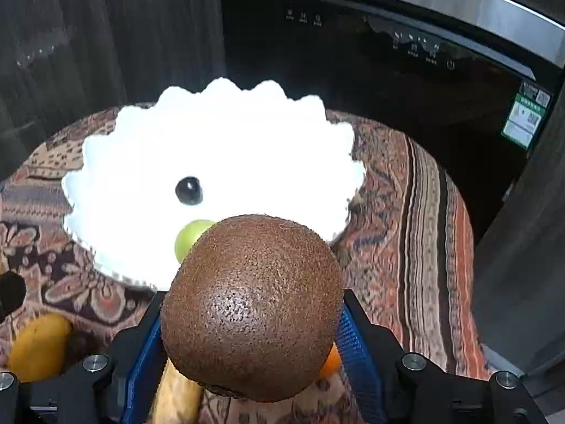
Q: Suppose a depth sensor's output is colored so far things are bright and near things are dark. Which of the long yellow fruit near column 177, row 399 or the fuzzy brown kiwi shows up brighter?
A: The long yellow fruit.
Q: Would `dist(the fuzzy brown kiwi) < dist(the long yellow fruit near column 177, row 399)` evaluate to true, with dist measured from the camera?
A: Yes.
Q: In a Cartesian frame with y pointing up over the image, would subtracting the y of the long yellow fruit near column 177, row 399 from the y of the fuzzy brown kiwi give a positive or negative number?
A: Positive.
